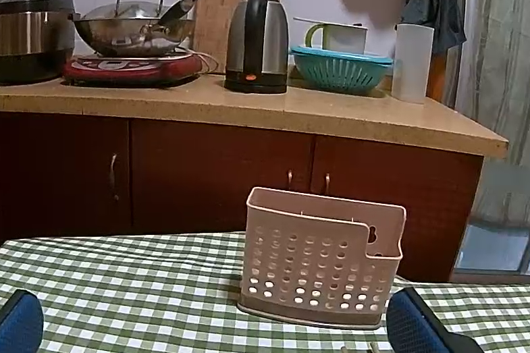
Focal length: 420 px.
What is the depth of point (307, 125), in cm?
75.2
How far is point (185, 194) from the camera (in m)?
0.86
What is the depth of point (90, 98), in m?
0.81
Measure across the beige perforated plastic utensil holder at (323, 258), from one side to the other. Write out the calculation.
Actual size ≈ 15.4 cm
Opposite edges: (312, 322), (328, 197)
Size in the image = √((328 − 312)² + (322 − 197)²) = 126 px
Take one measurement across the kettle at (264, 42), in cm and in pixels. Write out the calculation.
Actual size ≈ 13.7 cm
Opposite edges: (228, 41), (288, 43)
Size in the image = √((288 − 228)² + (43 − 41)²) = 60 px
